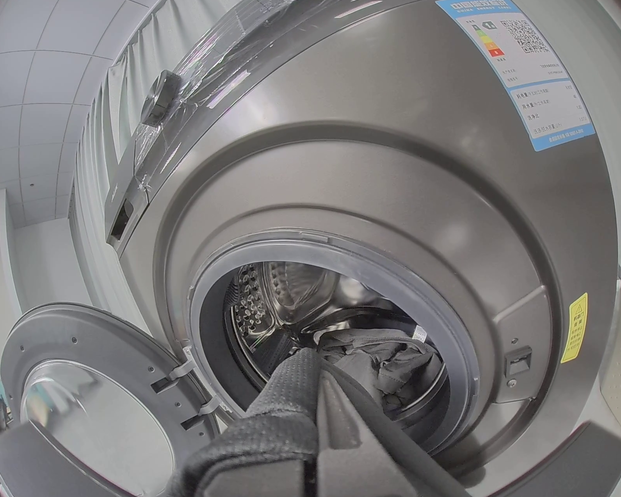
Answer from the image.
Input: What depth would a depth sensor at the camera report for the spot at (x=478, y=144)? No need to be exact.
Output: ~3 in
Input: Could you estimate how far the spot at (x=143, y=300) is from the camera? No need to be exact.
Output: ~11 in
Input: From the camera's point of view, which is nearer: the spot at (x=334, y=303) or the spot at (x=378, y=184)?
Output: the spot at (x=378, y=184)
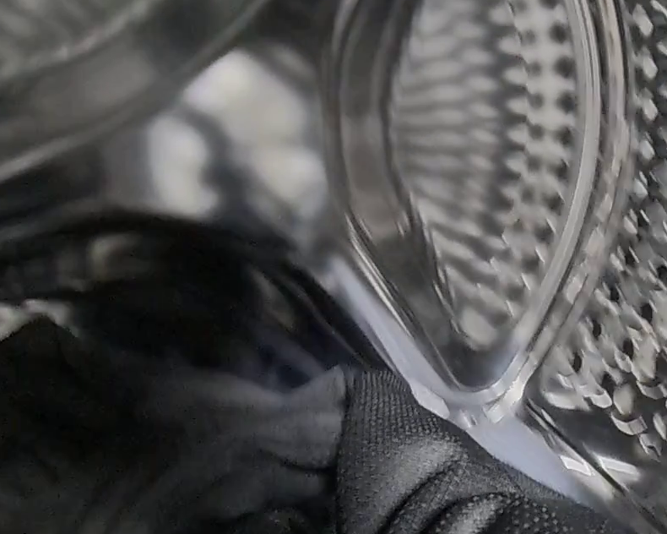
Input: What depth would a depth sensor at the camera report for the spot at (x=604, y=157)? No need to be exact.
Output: ~11 in
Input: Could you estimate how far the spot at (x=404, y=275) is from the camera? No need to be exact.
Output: ~10 in
